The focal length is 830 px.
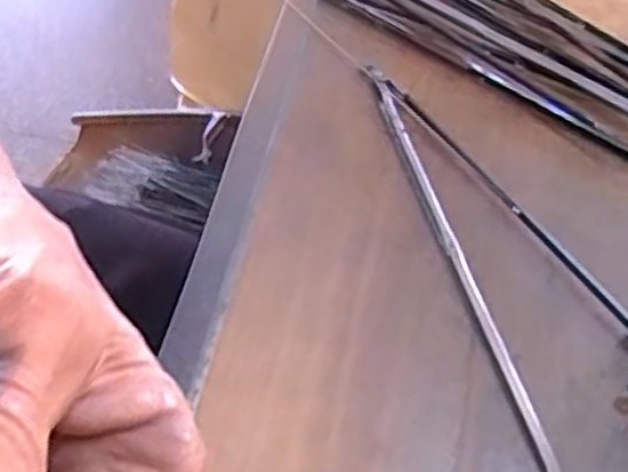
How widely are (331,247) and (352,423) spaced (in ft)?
0.217

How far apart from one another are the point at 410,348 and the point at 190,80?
3.140 ft

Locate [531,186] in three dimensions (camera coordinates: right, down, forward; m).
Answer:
(0.081, -0.018, 0.311)

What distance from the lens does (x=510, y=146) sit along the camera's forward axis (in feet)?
1.055

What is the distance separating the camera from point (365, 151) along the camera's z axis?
1.041ft

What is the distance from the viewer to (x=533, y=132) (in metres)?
0.326

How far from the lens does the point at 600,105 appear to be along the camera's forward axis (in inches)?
12.94

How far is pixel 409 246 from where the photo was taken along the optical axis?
0.960 feet

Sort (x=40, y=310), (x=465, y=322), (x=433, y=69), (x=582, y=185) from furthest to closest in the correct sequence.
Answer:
(x=433, y=69), (x=582, y=185), (x=465, y=322), (x=40, y=310)

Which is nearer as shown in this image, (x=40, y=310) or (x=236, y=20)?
(x=40, y=310)

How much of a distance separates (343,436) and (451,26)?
0.634ft

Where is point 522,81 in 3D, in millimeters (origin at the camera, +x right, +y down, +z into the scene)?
(85, -63, 338)

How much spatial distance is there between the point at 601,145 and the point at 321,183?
10.9 centimetres

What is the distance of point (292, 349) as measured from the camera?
0.863ft

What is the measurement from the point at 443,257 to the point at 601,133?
0.288ft

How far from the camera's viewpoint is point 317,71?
1.127 feet

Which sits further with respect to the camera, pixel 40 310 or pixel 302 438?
pixel 302 438

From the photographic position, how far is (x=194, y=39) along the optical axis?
1.100m

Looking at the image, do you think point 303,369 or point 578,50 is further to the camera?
point 578,50

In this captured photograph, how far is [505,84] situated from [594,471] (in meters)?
0.160

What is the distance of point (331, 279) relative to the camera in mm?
282

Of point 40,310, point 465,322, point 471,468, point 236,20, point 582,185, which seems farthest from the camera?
point 236,20

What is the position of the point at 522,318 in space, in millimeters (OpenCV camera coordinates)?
(69, 27, 277)
